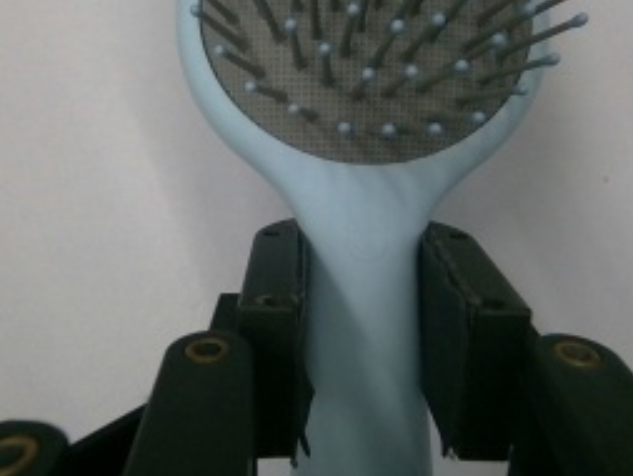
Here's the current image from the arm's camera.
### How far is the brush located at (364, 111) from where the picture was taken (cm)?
Roughly 8.6 cm

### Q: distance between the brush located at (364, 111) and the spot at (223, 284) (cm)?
Roughly 7.3 cm

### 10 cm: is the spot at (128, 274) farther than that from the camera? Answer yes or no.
Yes

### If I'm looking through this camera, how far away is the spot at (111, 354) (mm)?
Roughly 140 mm

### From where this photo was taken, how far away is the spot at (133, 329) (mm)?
Roughly 141 mm

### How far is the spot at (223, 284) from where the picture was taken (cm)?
Roughly 14.3 cm

